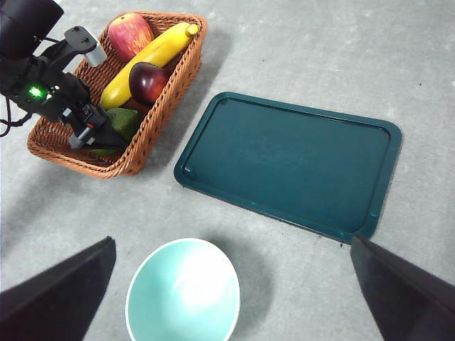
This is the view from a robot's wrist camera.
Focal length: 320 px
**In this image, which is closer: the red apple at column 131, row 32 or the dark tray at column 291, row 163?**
dark tray

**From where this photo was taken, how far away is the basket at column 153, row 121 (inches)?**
17

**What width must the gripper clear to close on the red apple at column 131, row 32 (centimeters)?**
7

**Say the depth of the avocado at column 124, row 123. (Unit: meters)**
0.45

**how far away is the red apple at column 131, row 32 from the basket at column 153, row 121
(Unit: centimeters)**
18

